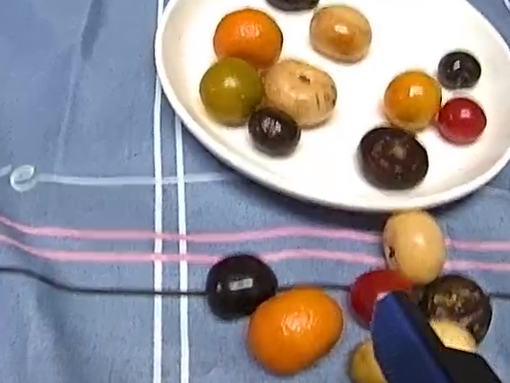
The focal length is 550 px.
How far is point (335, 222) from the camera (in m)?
0.304
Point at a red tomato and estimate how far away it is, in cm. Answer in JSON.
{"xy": [361, 298], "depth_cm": 25.5}
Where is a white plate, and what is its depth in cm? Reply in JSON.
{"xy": [415, 15], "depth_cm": 40.0}
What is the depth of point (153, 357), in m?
0.258
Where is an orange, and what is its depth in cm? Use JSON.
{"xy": [296, 327], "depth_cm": 22.8}
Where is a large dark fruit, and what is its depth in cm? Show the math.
Pixel: (242, 282)
Endpoints: (210, 306), (265, 263)
Size in pixels = sqrt((265 - 210)^2 + (306 - 263)^2) = 70 px
Real size ≈ 3.4 cm
Distance = focal length * real size / size in pixels = 550 * 3.4 / 70 = 26.7 cm
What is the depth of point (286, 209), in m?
0.310
